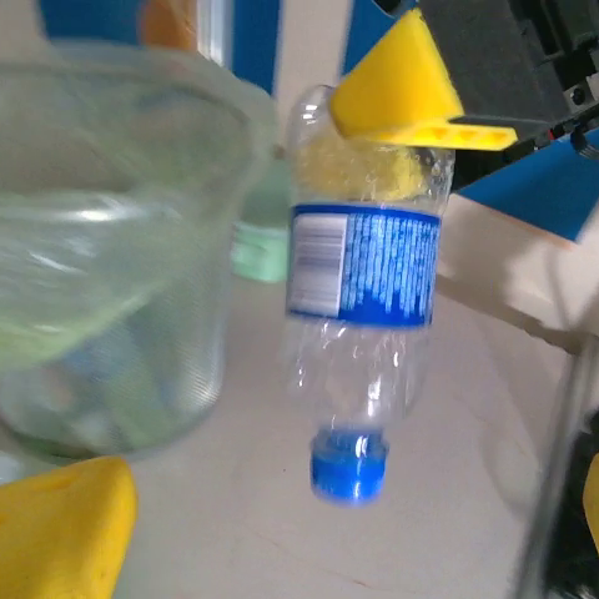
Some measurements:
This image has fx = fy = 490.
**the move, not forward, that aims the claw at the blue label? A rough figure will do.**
2mm to the right, 11mm up

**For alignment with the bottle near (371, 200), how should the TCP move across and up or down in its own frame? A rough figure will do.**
4mm to the right, 30mm up

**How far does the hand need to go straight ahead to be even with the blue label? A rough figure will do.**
88mm

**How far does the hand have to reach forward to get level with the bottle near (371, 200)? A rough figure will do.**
95mm

